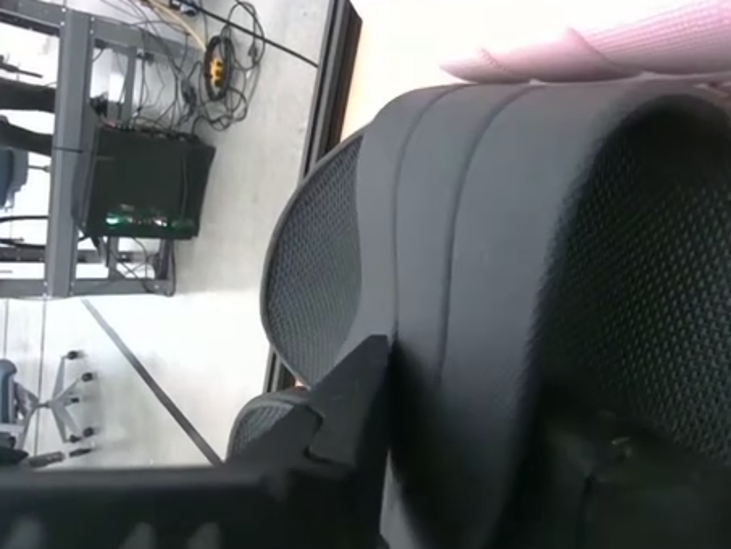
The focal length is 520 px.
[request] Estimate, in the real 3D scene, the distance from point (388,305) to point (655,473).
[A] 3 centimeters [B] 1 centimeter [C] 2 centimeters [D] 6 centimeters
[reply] D
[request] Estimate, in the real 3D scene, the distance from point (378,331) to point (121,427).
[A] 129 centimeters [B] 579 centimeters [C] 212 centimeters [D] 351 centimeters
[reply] D
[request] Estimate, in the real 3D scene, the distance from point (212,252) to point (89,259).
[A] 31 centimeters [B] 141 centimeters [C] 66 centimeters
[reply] C
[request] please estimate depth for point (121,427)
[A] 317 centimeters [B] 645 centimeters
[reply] A
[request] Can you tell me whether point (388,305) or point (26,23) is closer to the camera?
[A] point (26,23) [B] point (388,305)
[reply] B
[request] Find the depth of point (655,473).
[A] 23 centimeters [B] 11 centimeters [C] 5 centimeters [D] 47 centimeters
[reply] C
